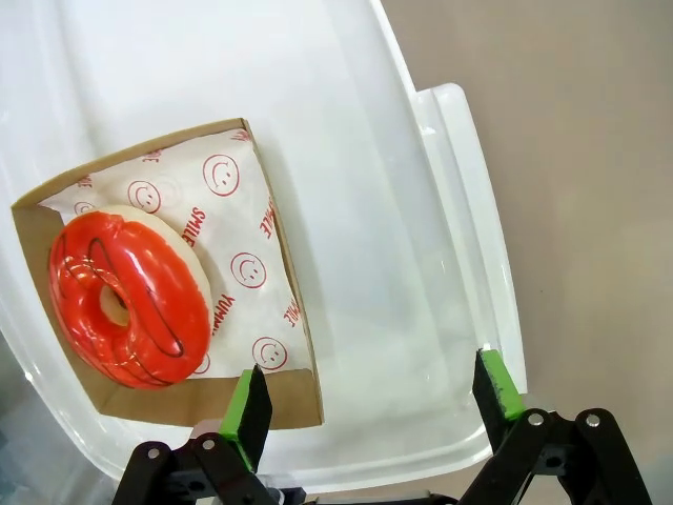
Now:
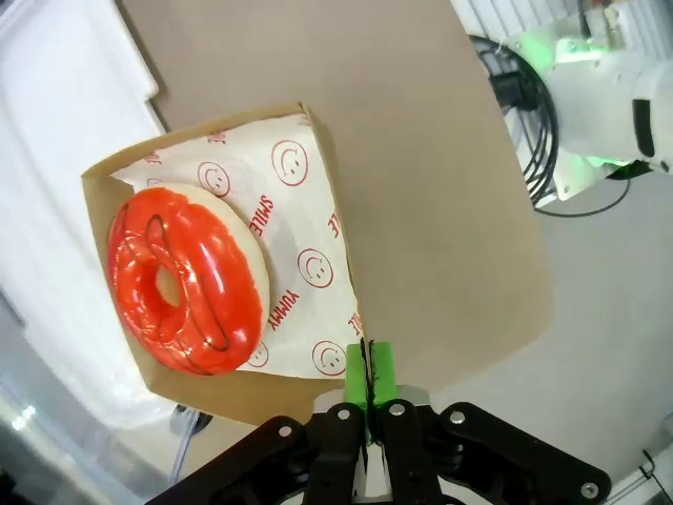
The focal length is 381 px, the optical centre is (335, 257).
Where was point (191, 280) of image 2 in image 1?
moved
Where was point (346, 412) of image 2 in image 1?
on the gripper
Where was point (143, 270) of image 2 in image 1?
moved
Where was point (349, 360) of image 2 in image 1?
moved
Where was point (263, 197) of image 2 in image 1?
moved
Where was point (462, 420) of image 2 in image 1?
on the gripper
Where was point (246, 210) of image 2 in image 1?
moved
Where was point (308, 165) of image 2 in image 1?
moved
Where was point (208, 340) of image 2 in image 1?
moved
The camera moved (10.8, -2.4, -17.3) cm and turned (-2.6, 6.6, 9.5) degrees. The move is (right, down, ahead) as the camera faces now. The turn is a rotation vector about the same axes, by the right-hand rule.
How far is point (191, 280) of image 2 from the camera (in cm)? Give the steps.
In image 1: it moved, so can't triangulate
Depth by eye ≈ 13.7 cm
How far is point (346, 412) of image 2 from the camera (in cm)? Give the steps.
In image 1: it moves with the camera, so can't triangulate
Depth by eye ≈ 10.5 cm
